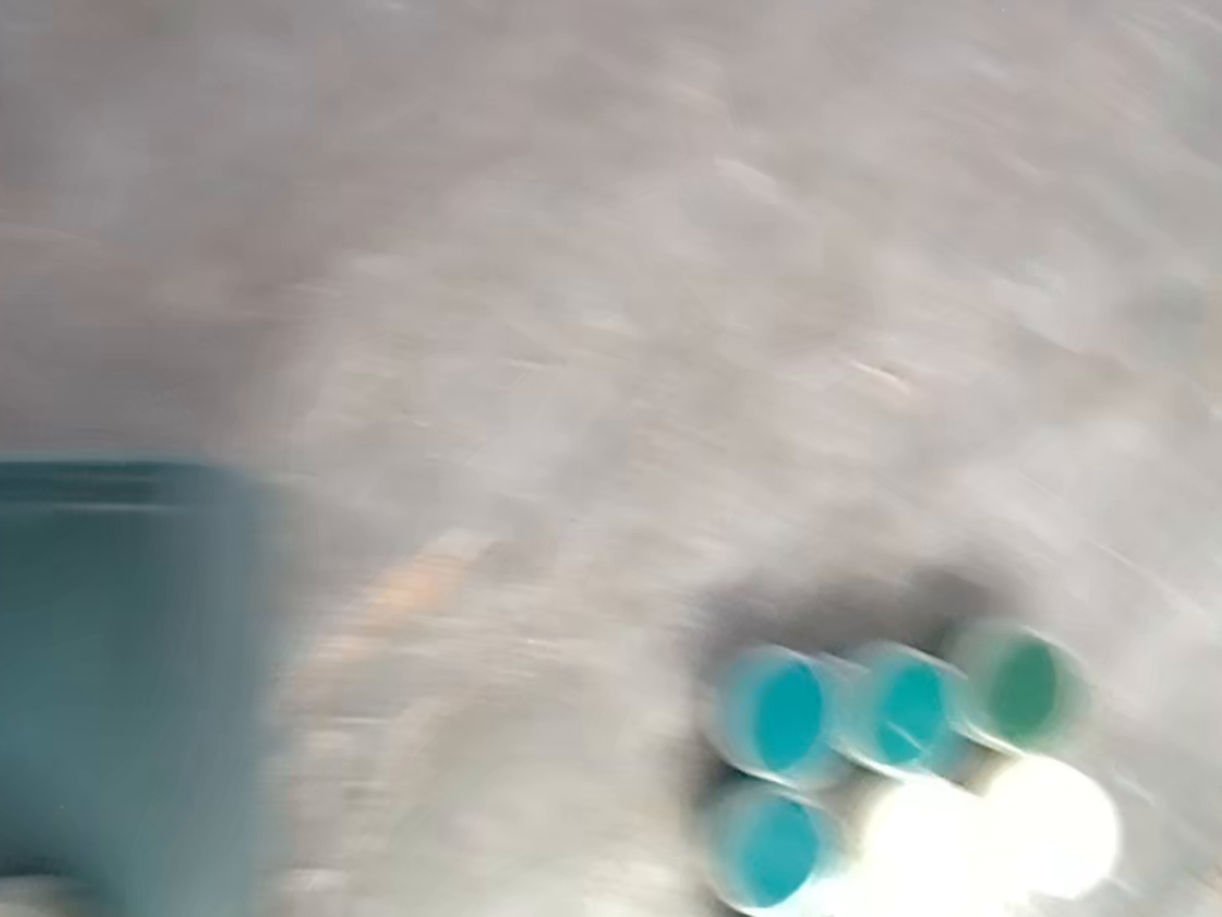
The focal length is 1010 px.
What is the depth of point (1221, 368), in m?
0.325
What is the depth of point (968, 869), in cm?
28.0
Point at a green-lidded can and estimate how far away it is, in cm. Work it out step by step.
Location: (1016, 699)
Edges: (958, 691), (1079, 676)
Span in the image = √((1079 - 958)² + (691 - 676)²) = 122 px
True span ≈ 3.5 cm
Depth = focal length · true span / span in the image = 1010 · 3.5 / 122 = 29.0 cm
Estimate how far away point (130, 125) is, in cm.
28.7
